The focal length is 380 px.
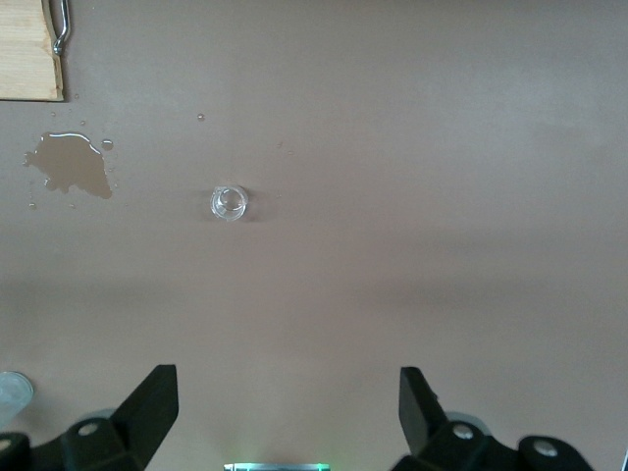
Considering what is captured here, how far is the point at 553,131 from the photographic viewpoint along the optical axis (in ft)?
1.93

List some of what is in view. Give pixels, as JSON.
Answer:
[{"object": "glass", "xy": [229, 204]}]

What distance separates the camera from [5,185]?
0.57 m

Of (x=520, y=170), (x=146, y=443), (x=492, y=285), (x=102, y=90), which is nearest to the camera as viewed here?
(x=146, y=443)

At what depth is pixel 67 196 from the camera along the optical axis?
0.58 meters

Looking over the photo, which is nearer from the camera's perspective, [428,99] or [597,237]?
[428,99]

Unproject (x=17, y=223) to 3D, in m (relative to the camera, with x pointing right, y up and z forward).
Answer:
(-0.469, 0.022, 0.589)

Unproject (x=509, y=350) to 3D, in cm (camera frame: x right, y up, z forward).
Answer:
(34.4, -20.2, 67.1)

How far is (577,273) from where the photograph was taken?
0.64 m

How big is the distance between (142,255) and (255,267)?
0.18 meters

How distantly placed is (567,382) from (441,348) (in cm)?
25.3

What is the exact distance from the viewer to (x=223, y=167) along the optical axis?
1.908 ft

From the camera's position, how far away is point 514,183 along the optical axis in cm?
60.4

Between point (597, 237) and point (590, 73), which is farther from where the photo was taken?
point (597, 237)

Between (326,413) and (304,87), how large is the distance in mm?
557

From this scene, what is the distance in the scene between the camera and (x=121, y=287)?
619mm

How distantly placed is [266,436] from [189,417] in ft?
0.47

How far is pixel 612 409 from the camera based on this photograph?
707 millimetres
